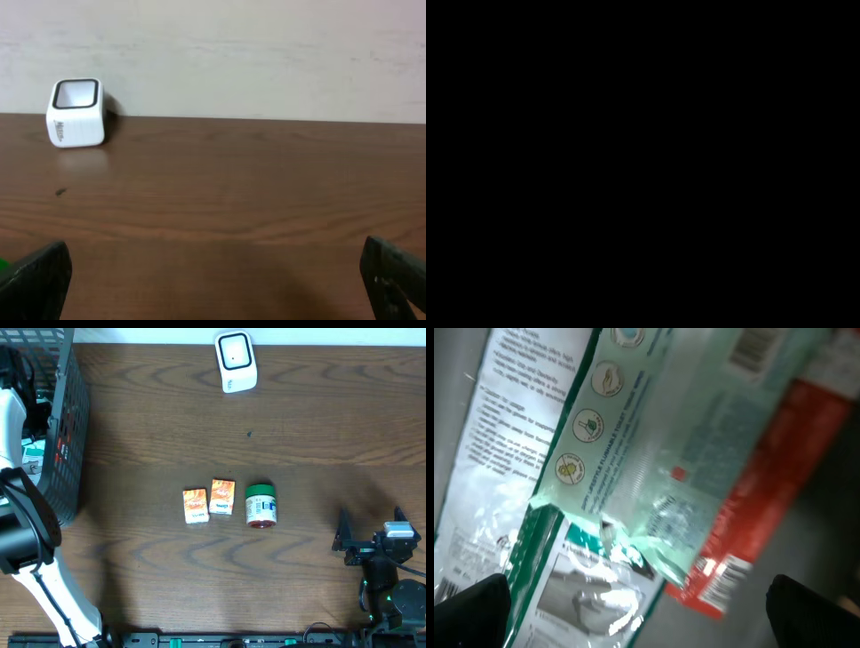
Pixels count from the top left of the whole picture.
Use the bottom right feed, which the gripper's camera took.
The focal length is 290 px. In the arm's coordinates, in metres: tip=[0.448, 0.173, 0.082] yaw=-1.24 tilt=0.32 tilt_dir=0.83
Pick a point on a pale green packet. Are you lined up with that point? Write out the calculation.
Pale green packet: pixel (705, 461)
Going straight down, the gripper lands at: (644, 553)
Offset right in the image ≈ 0.023 m
Offset up in the image ≈ 0.041 m
Image right, in the arm's axes = (cos(yaw), sin(yaw)) = (cos(-1.24), sin(-1.24)) = (0.325, -0.946)
Image up, in the arm's axes = (-sin(yaw), cos(yaw)) = (0.946, 0.325)
Move = offset right × image right + offset up × image up = 0.023 × (0.325, -0.946) + 0.041 × (0.946, 0.325) = (0.046, -0.008) m
Goal = tip + move = (0.448, 0.173) + (0.046, -0.008) = (0.494, 0.165) m
Length of the move = √(0.046² + (-0.008)²) = 0.047 m
Lined up (within 0.02 m)? 0.047 ≥ 0.02, so no
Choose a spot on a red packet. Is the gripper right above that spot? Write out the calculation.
Red packet: pixel (767, 496)
Going straight down, the gripper lands at: (644, 553)
Offset right in the image ≈ 0.052 m
Offset up in the image ≈ 0.025 m
Image right, in the arm's axes = (cos(yaw), sin(yaw)) = (cos(-1.24), sin(-1.24)) = (0.325, -0.946)
Image up, in the arm's axes = (-sin(yaw), cos(yaw)) = (0.946, 0.325)
Move = offset right × image right + offset up × image up = 0.052 × (0.325, -0.946) + 0.025 × (0.946, 0.325) = (0.041, -0.041) m
Goal = tip + move = (0.448, 0.173) + (0.041, -0.041) = (0.489, 0.132) m
Length of the move = √(0.041² + (-0.041)²) = 0.058 m
Lined up (within 0.02 m)? 0.058 ≥ 0.02, so no
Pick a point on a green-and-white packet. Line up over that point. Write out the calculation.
Green-and-white packet: pixel (580, 586)
Going straight down, the gripper lands at: (644, 553)
Offset right in the image ≈ -0.037 m
Offset up in the image ≈ -0.030 m
Image right, in the arm's axes = (cos(yaw), sin(yaw)) = (cos(-1.24), sin(-1.24)) = (0.325, -0.946)
Image up, in the arm's axes = (-sin(yaw), cos(yaw)) = (0.946, 0.325)
Move = offset right × image right + offset up × image up = -0.037 × (0.325, -0.946) + (-0.030) × (0.946, 0.325) = (-0.040, 0.025) m
Goal = tip + move = (0.448, 0.173) + (-0.040, 0.025) = (0.408, 0.198) m
Length of the move = √((-0.040)² + 0.025²) = 0.047 m
Lined up to begin with (within 0.02 m)? 0.047 ≥ 0.02, so no
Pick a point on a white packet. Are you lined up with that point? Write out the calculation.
White packet: pixel (501, 444)
Going straight down, the gripper lands at: (644, 553)
Offset right in the image ≈ -0.078 m
Offset up in the image ≈ 0.046 m
Image right, in the arm's axes = (cos(yaw), sin(yaw)) = (cos(-1.24), sin(-1.24)) = (0.325, -0.946)
Image up, in the arm's axes = (-sin(yaw), cos(yaw)) = (0.946, 0.325)
Move = offset right × image right + offset up × image up = -0.078 × (0.325, -0.946) + 0.046 × (0.946, 0.325) = (0.018, 0.089) m
Goal = tip + move = (0.448, 0.173) + (0.018, 0.089) = (0.466, 0.262) m
Length of the move = √(0.018² + 0.089²) = 0.091 m
Lined up (within 0.02 m)? 0.091 ≥ 0.02, so no
